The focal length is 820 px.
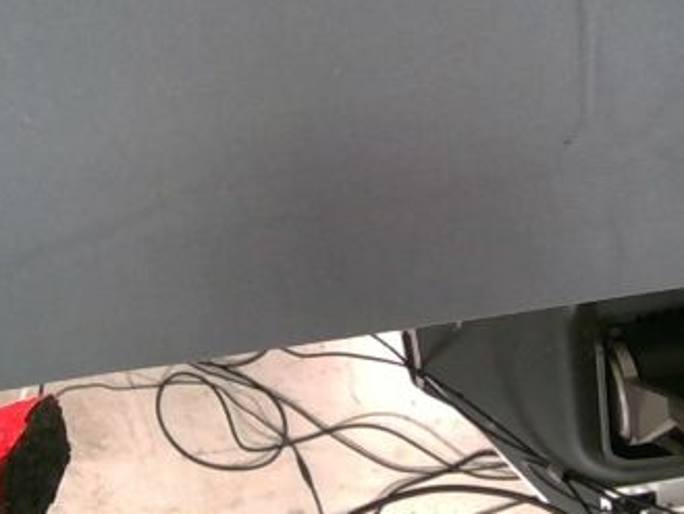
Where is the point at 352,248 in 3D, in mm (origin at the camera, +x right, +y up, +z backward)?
(4, 3, -313)

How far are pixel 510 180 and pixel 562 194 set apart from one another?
0.83 inches

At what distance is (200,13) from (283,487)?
130.3 centimetres

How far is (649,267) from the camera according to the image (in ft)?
1.032

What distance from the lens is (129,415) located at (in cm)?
142.8

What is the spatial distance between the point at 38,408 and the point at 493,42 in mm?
228

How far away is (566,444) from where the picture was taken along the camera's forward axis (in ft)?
3.369

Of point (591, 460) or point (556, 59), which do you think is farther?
point (591, 460)

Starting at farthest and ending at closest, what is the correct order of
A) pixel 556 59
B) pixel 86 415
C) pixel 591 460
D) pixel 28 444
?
pixel 86 415
pixel 591 460
pixel 556 59
pixel 28 444

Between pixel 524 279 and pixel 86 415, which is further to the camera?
pixel 86 415

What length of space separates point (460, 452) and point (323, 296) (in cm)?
119.7

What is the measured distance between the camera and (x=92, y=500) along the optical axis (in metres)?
1.499

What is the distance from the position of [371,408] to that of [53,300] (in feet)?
3.709

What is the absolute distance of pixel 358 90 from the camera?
0.290 metres

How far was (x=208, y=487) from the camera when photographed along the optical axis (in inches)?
58.40

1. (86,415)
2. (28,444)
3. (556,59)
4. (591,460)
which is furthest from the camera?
(86,415)

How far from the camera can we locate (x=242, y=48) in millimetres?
284

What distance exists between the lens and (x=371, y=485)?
4.849ft

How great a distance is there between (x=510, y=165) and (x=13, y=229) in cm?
18.8

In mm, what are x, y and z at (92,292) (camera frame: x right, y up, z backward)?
(-96, -14, -321)

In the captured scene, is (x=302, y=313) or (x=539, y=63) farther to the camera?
(x=302, y=313)

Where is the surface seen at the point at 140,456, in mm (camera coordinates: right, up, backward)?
(-354, -351, -1461)

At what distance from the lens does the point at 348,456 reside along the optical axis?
1453 millimetres
